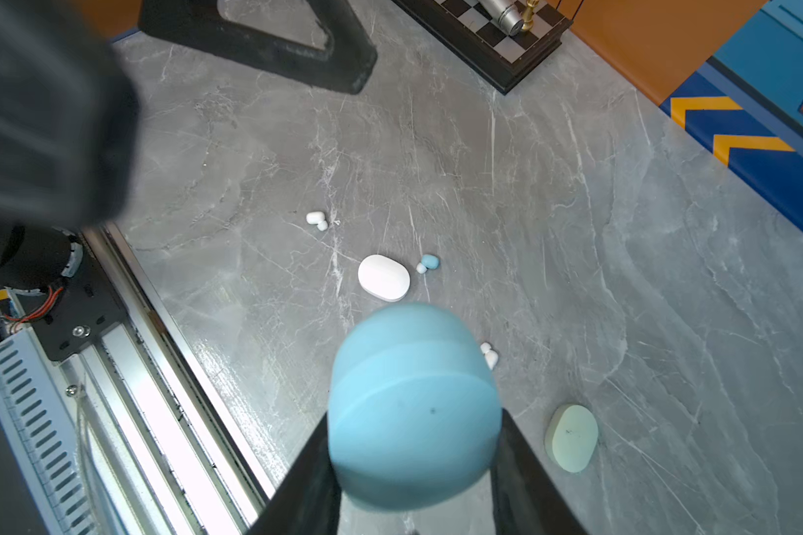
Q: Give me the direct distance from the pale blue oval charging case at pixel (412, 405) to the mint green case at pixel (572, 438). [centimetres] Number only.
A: 34.2
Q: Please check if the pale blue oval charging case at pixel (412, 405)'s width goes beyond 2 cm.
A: yes
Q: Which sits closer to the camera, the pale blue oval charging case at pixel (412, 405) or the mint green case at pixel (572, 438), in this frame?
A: pale blue oval charging case
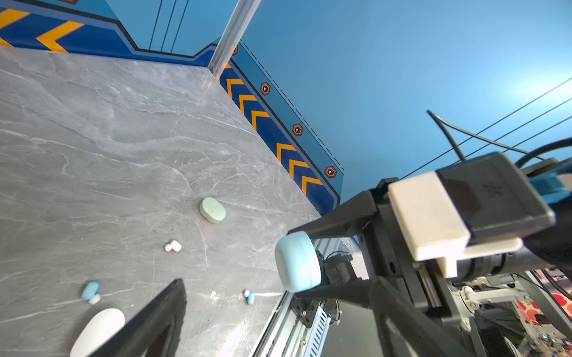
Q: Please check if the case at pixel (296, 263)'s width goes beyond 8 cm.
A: no
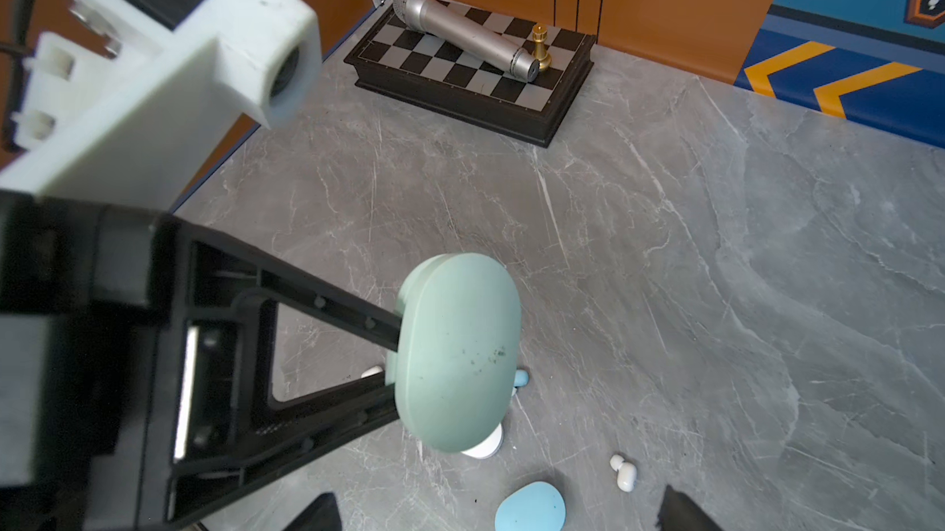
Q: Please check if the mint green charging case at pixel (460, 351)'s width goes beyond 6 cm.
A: no
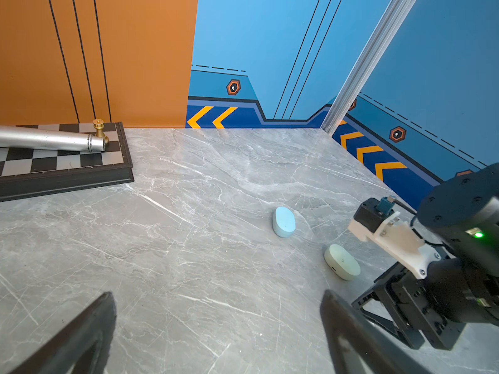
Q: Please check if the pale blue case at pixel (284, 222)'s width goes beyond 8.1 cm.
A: no
